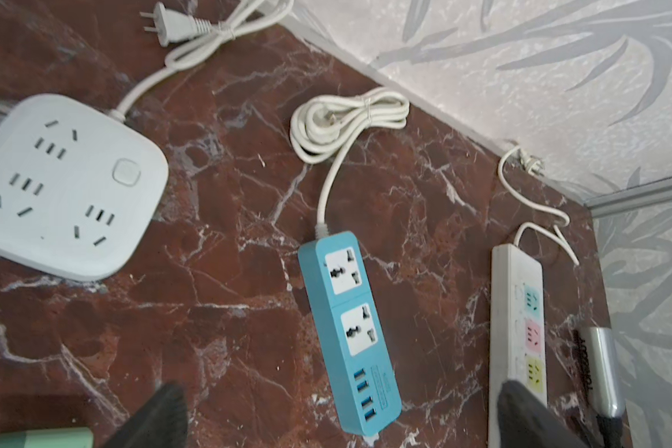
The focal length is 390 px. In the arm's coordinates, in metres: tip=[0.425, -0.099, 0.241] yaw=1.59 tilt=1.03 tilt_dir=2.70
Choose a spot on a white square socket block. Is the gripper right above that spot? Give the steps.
White square socket block: pixel (58, 190)
Going straight down, the gripper lands at: (134, 380)
Gap right in the picture ≈ -0.069 m
Gap up in the picture ≈ 0.103 m
Picture right, in the arm's axes = (cos(yaw), sin(yaw)) = (cos(1.59), sin(1.59)) = (-0.019, 1.000)
Picture up, in the arm's axes = (-sin(yaw), cos(yaw)) = (-1.000, -0.019)
Move = gap right × picture right + gap up × picture up = -0.069 × (-0.019, 1.000) + 0.103 × (-1.000, -0.019) = (-0.102, -0.071) m
New position = tip + move = (0.425, -0.099) + (-0.102, -0.071) = (0.323, -0.170) m
Distance to move = √((-0.102)² + (-0.071)²) = 0.124 m
Lined up (within 0.02 m)? 0.124 ≥ 0.02, so no
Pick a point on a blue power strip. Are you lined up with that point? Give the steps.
Blue power strip: pixel (342, 303)
Going straight down, the gripper lands at: (134, 380)
Gap right in the picture ≈ 0.151 m
Gap up in the picture ≈ 0.054 m
Picture right, in the arm's axes = (cos(yaw), sin(yaw)) = (cos(1.59), sin(1.59)) = (-0.019, 1.000)
Picture up, in the arm's axes = (-sin(yaw), cos(yaw)) = (-1.000, -0.019)
Move = gap right × picture right + gap up × picture up = 0.151 × (-0.019, 1.000) + 0.054 × (-1.000, -0.019) = (-0.057, 0.150) m
New position = tip + move = (0.425, -0.099) + (-0.057, 0.150) = (0.368, 0.051) m
Distance to move = √((-0.057)² + 0.150²) = 0.160 m
Lined up (within 0.02 m)? 0.160 ≥ 0.02, so no
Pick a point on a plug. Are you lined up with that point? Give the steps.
Plug: pixel (173, 27)
Going straight down, the gripper lands at: (134, 380)
Gap right in the picture ≈ -0.023 m (measured parallel to the ground, though from here the point appears right of the landing spot)
Gap up in the picture ≈ 0.260 m
Picture right, in the arm's axes = (cos(yaw), sin(yaw)) = (cos(1.59), sin(1.59)) = (-0.019, 1.000)
Picture up, in the arm's axes = (-sin(yaw), cos(yaw)) = (-1.000, -0.019)
Move = gap right × picture right + gap up × picture up = -0.023 × (-0.019, 1.000) + 0.260 × (-1.000, -0.019) = (-0.260, -0.028) m
New position = tip + move = (0.425, -0.099) + (-0.260, -0.028) = (0.165, -0.127) m
Distance to move = √((-0.260)² + (-0.028)²) = 0.262 m
Lined up (within 0.02 m)? 0.262 ≥ 0.02, so no
